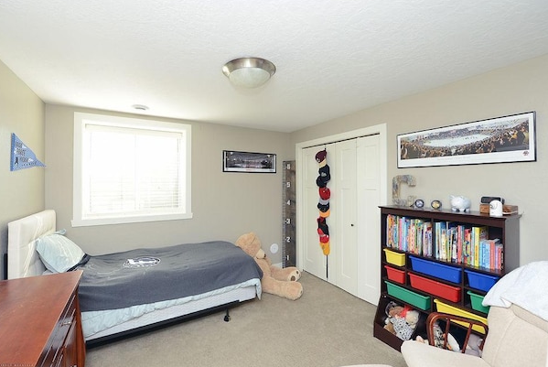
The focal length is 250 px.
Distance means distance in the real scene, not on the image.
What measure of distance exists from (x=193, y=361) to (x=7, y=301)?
1361 millimetres

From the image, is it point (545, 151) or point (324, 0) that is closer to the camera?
point (324, 0)

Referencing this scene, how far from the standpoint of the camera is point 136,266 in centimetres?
267

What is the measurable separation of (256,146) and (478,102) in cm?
289

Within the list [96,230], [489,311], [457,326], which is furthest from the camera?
[96,230]

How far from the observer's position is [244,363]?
2092mm

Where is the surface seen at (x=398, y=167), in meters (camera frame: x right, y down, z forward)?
(1.36, -0.17, 2.79)

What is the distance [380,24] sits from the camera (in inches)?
57.2

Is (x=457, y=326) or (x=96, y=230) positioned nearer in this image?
(x=457, y=326)

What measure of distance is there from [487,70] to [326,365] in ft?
8.98

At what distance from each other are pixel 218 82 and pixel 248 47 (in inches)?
27.3

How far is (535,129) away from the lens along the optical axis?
1.87m

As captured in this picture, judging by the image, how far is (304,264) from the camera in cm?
428

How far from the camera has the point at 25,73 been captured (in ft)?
6.81

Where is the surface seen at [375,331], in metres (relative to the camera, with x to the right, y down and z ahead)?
(0.98, 1.43, 2.46)

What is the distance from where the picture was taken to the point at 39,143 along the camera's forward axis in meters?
2.70

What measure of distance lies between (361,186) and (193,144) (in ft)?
7.92

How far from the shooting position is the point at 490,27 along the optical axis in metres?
1.50

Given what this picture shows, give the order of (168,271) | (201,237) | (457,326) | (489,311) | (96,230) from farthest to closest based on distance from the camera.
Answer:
1. (201,237)
2. (96,230)
3. (168,271)
4. (457,326)
5. (489,311)

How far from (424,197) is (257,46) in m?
2.11

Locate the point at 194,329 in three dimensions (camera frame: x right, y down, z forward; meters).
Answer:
(-0.81, 1.48, 2.59)

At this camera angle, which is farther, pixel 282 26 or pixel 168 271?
pixel 168 271

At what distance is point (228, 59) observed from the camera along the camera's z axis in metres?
1.86
